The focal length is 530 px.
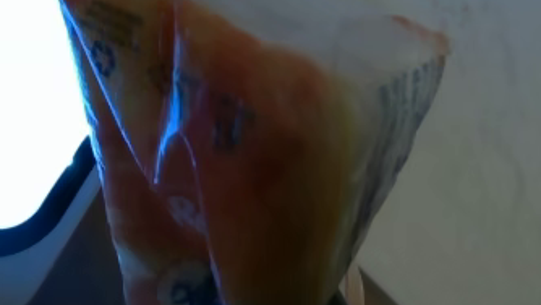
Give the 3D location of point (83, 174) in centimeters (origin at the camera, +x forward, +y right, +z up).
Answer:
(13.4, -4.8, -0.6)

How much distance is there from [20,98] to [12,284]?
0.045 metres

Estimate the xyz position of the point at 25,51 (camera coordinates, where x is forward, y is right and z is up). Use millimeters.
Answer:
(118, -56, 23)

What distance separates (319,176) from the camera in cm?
6.1

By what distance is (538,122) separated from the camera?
230mm

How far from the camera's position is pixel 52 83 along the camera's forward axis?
12.4 centimetres

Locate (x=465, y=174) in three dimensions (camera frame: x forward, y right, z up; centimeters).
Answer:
(27.2, 9.9, -1.1)

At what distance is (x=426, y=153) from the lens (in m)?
0.264

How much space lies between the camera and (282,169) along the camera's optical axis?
6.1 centimetres

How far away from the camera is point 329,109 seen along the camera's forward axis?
0.189 ft

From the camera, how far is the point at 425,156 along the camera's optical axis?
0.267m

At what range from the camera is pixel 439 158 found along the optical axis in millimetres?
265

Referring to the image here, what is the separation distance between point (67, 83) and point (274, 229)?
3.31 inches

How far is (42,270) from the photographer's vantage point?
132 millimetres

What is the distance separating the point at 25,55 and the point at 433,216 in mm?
251
